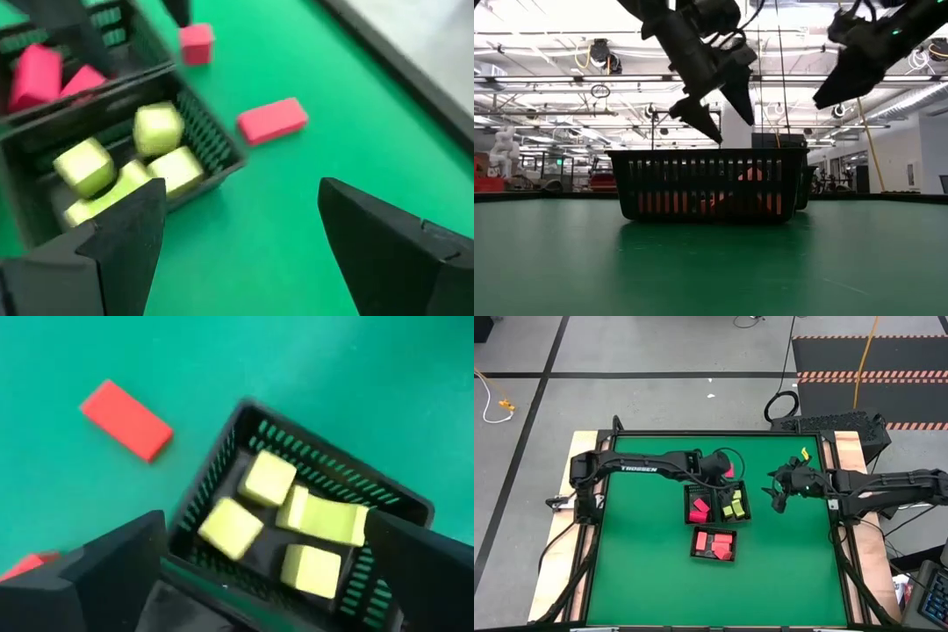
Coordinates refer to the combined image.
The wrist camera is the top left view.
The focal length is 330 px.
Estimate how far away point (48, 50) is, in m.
0.33
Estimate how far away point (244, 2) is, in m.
0.43
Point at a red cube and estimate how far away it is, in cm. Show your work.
Position in the image: (196, 41)
Opposite edges: (195, 24), (199, 64)
Size in pixels = √((199 - 195)² + (64 - 24)²) = 40 px
Real size ≈ 4.3 cm
Distance = focal length × real size / size in pixels = 330 × 4.3 / 40 = 35.5 cm
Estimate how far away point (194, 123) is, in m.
0.28
